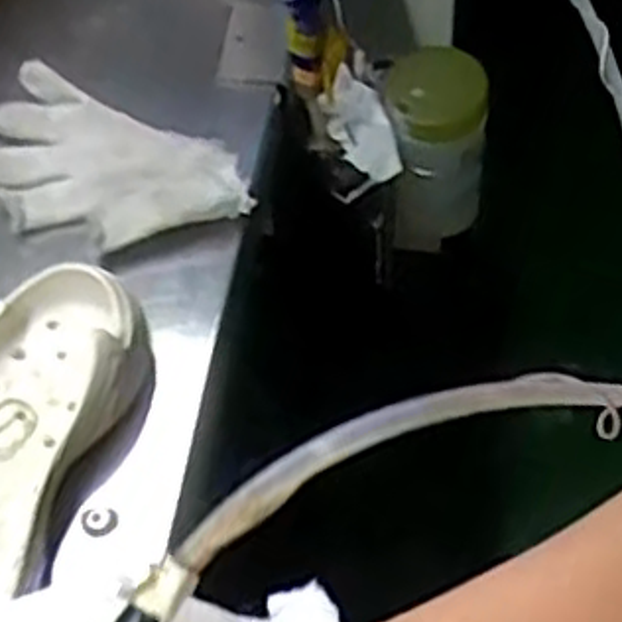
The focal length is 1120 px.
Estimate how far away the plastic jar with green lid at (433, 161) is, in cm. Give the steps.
Edges: (433, 45), (433, 252)
Real size ≈ 16.3 cm
Apparent size = 252 − 45 = 207 px
Depth = focal length × real size / apparent size = 1120 × 16.3 / 207 = 88.2 cm
